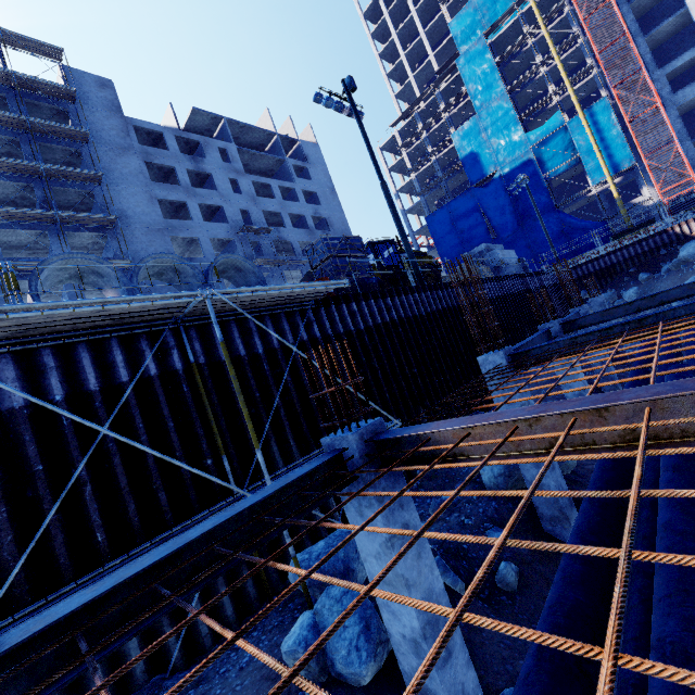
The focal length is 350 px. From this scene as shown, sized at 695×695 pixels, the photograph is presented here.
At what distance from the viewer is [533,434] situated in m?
2.97

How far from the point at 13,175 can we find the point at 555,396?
128 feet

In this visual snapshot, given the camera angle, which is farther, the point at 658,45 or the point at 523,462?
the point at 658,45

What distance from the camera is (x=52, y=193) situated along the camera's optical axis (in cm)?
2791

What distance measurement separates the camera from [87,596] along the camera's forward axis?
7.78ft

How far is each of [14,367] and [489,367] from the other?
29.2 feet

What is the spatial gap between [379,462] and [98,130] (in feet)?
137

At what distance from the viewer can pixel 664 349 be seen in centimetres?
1441

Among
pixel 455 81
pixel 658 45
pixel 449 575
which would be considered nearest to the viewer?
pixel 449 575

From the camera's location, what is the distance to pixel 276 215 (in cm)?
4588

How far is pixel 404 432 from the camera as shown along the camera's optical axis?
12.5ft

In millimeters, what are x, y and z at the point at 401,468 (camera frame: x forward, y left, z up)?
(3154, -488, -1099)

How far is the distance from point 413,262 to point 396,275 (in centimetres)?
296

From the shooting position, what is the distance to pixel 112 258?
29.5m

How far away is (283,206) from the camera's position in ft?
148

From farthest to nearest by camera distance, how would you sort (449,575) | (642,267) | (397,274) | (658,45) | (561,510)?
(658,45) > (642,267) > (397,274) > (561,510) > (449,575)

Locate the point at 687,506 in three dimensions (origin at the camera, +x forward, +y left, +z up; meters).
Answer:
(4.09, -4.00, -1.87)

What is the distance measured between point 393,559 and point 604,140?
51687mm

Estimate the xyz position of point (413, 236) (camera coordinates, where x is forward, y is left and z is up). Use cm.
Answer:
(5772, -1091, 1849)

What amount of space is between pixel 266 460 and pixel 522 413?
6531mm

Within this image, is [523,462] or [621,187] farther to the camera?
[621,187]

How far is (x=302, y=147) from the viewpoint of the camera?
2023 inches
